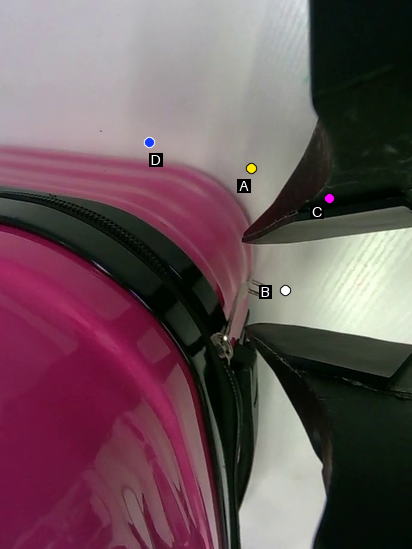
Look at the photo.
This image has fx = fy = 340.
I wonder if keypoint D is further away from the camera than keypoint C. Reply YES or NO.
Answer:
YES
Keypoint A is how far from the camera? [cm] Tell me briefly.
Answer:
About 20.3 cm from the camera.
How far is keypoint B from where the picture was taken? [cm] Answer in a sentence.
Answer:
I'd estimate 24.0 cm.
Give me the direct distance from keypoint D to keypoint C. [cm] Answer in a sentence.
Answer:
My estimate is 18.2 cm.
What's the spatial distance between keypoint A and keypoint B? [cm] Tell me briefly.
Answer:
Somewhere around 9.0 cm.
